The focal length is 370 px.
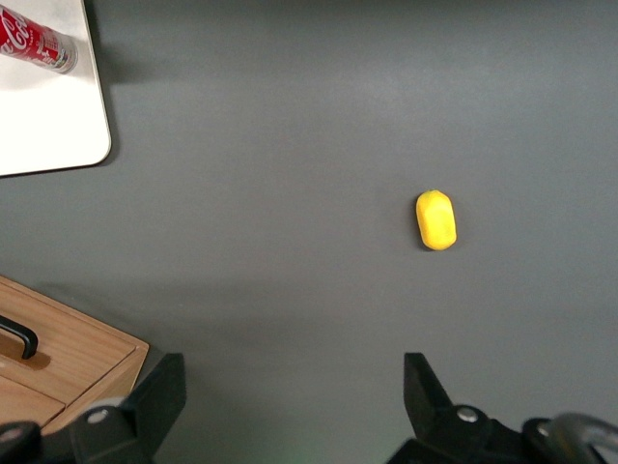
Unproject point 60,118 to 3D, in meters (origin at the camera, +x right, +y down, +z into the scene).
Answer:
(-0.364, -0.163, 0.529)

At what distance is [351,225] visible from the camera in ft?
1.76

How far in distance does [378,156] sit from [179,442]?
55.7 centimetres

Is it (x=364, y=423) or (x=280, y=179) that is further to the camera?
(x=364, y=423)

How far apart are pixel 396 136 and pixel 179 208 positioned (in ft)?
1.07

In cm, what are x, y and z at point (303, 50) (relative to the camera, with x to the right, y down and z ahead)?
(-1.4, -24.4, 49.9)

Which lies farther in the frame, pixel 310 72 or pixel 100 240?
pixel 100 240

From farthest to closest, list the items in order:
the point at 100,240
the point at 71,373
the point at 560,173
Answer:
the point at 100,240 > the point at 560,173 > the point at 71,373

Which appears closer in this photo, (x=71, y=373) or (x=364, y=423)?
(x=71, y=373)

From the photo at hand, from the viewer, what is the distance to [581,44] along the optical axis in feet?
1.58

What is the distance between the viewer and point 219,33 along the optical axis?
501 millimetres

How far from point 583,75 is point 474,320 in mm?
364

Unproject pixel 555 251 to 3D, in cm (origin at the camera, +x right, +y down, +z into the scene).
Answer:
(34.6, 2.8, 52.8)

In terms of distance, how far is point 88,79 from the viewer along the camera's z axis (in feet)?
1.70

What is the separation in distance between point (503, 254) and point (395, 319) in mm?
181

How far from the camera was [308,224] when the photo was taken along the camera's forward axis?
1.767 feet

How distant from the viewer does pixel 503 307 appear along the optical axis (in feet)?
1.79

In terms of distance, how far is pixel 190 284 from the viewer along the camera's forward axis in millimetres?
563

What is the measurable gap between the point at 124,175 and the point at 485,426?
0.57 meters

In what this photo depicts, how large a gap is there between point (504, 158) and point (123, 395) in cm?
64.5

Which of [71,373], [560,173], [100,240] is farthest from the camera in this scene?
[100,240]

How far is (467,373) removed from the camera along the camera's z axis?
0.56 metres

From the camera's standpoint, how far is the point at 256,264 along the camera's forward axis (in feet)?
1.81
